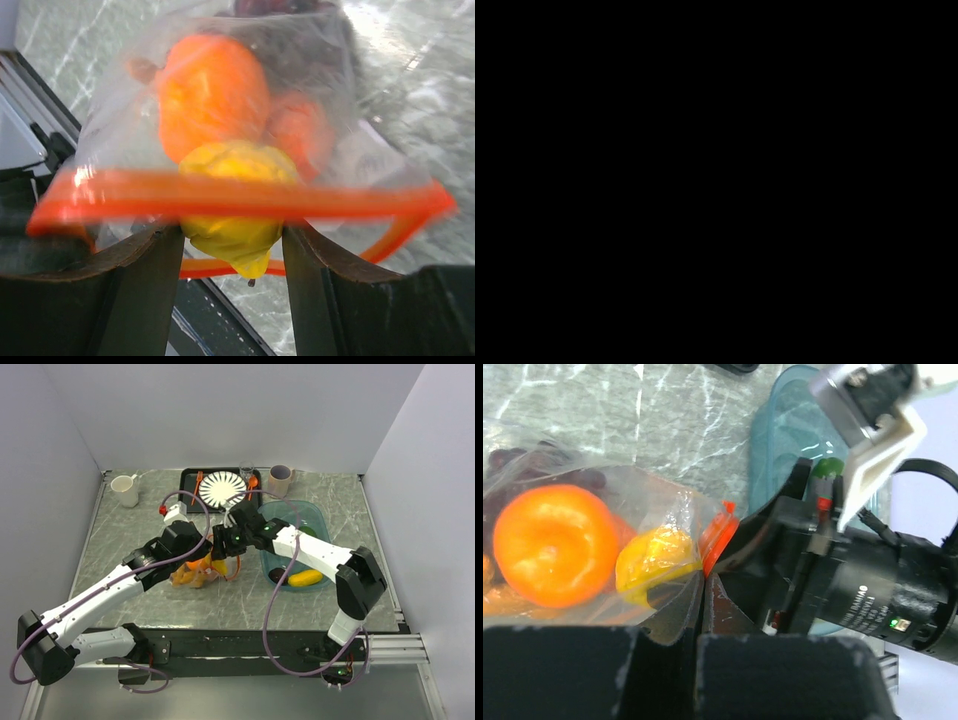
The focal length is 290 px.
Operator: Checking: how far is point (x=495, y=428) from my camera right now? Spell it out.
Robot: two hundred sixty millimetres
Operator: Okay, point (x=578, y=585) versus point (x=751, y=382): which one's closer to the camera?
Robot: point (x=578, y=585)
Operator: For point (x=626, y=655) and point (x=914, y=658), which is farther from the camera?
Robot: point (x=914, y=658)
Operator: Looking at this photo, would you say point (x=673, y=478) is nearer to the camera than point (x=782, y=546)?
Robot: no
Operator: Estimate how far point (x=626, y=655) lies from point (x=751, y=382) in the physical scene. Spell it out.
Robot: four hundred seventy-three millimetres
